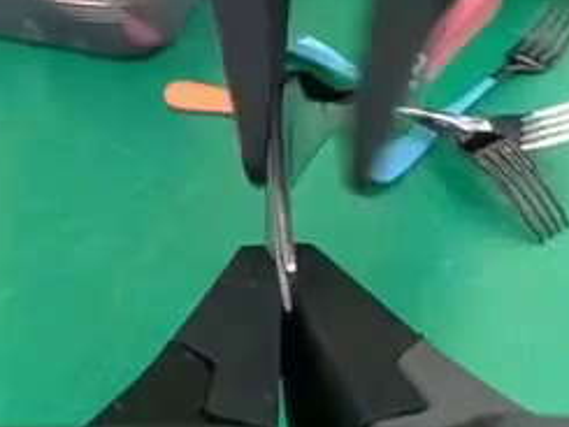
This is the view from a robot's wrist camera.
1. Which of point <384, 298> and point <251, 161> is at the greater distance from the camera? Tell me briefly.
Point <384, 298>, I'd say.
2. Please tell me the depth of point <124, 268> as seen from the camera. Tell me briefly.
285 millimetres or so.
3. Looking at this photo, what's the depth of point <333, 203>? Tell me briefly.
Looks like 315 millimetres.
